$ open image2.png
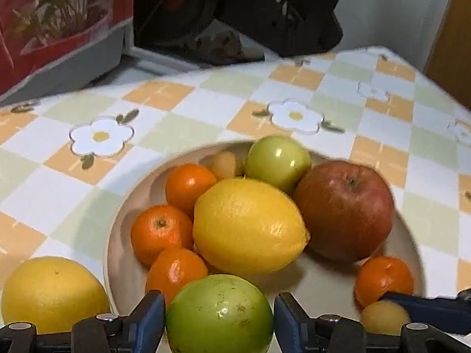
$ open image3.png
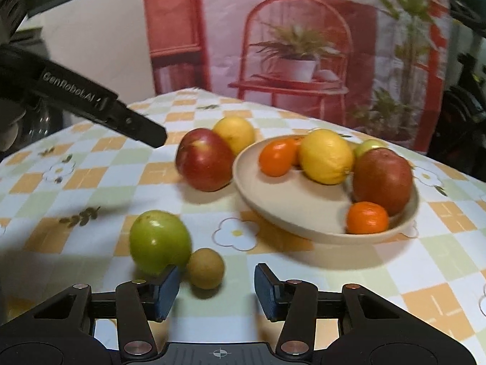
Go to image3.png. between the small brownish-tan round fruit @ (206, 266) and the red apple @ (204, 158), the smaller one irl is the small brownish-tan round fruit.
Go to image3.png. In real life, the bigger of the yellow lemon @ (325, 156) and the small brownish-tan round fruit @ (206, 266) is the yellow lemon.
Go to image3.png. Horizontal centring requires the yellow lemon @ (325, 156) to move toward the left.
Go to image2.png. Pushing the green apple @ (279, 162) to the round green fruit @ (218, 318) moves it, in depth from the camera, closer
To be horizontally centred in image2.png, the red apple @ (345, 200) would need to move left.
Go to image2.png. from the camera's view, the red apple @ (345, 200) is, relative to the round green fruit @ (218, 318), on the right.
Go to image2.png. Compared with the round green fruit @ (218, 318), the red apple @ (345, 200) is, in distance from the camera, farther.
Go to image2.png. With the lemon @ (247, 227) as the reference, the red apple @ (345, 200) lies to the right in the picture.
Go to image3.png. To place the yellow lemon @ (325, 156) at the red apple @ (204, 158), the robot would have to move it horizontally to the left in the image.
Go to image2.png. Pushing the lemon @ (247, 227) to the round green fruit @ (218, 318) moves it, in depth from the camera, closer
